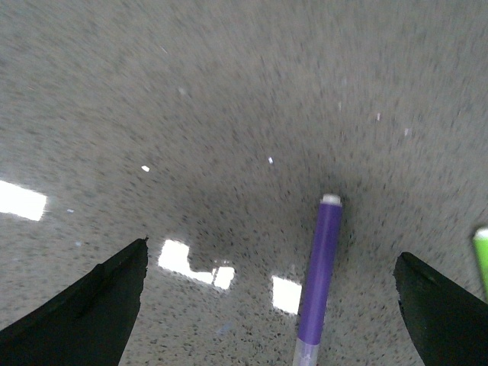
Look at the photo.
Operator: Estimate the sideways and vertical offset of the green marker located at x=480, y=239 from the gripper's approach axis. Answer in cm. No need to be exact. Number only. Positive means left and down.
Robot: -15, 7
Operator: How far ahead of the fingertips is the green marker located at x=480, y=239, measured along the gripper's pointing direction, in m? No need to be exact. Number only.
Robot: 0.08
